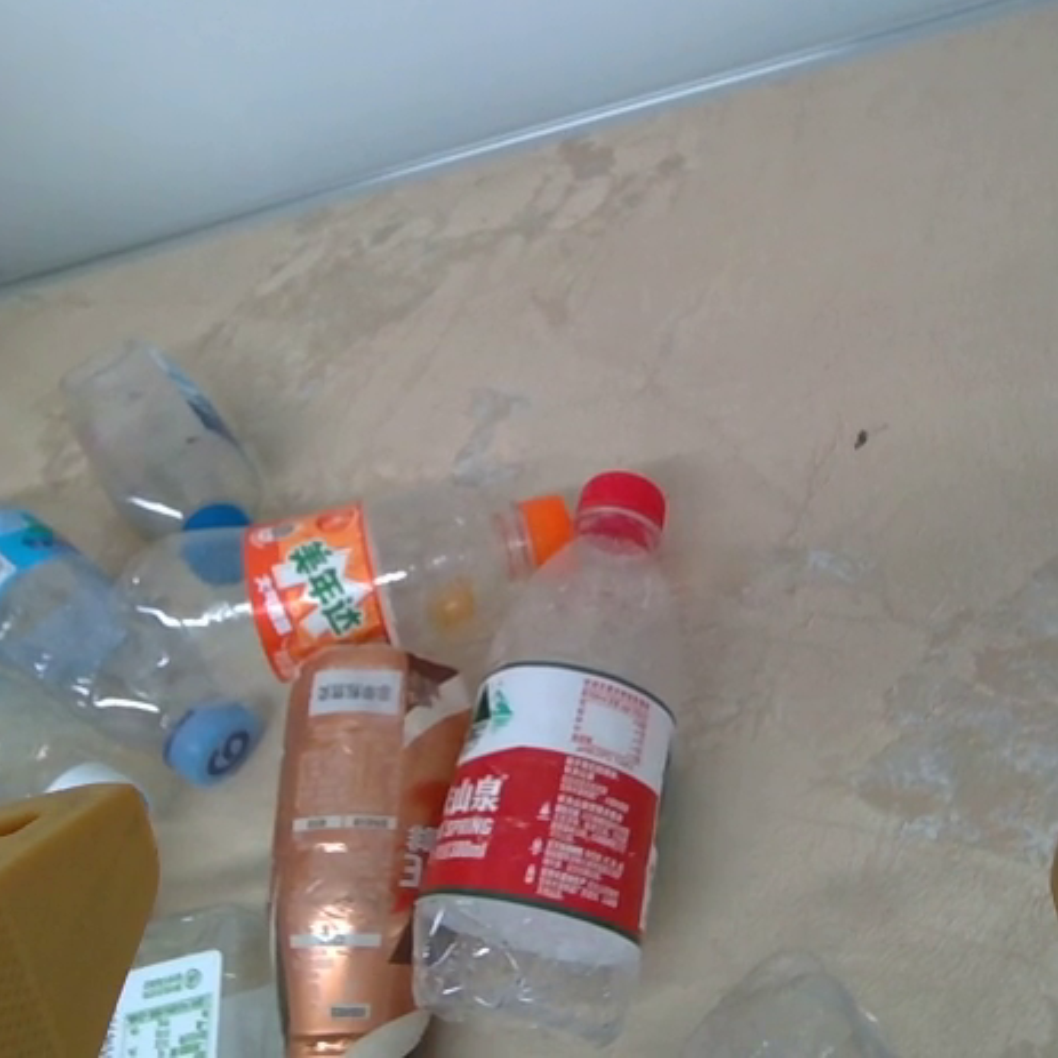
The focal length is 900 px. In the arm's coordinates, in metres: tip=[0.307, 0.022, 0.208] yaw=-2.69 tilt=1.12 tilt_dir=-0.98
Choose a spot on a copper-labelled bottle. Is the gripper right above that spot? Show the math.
Copper-labelled bottle: at (339, 839)
Where the gripper would land: (779, 1007)
Gap right in the image ≈ -0.120 m
Gap up in the image ≈ 0.045 m
Image right, in the arm's axes = (cos(yaw), sin(yaw)) = (cos(-2.69), sin(-2.69)) = (-0.900, -0.436)
Image up, in the arm's axes = (-sin(yaw), cos(yaw)) = (0.436, -0.900)
Move = gap right × image right + gap up × image up = -0.120 × (-0.900, -0.436) + 0.045 × (0.436, -0.900) = (0.128, 0.012) m
New position = tip + move = (0.307, 0.022) + (0.128, 0.012) = (0.435, 0.034) m
Distance to move = √(0.128² + 0.012²) = 0.129 m
Lined up (within 0.02 m)? 0.129 ≥ 0.02, so no
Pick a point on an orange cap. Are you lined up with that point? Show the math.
Orange cap: at (547, 529)
Where the gripper would land: (779, 1007)
Gap right in the image ≈ -0.069 m
Gap up in the image ≈ 0.158 m
Image right, in the arm's axes = (cos(yaw), sin(yaw)) = (cos(-2.69), sin(-2.69)) = (-0.900, -0.436)
Image up, in the arm's axes = (-sin(yaw), cos(yaw)) = (0.436, -0.900)
Move = gap right × image right + gap up × image up = -0.069 × (-0.900, -0.436) + 0.158 × (0.436, -0.900) = (0.131, -0.112) m
New position = tip + move = (0.307, 0.022) + (0.131, -0.112) = (0.438, -0.090) m
Distance to move = √(0.131² + (-0.112)²) = 0.172 m
Lined up (within 0.02 m)? 0.172 ≥ 0.02, so no
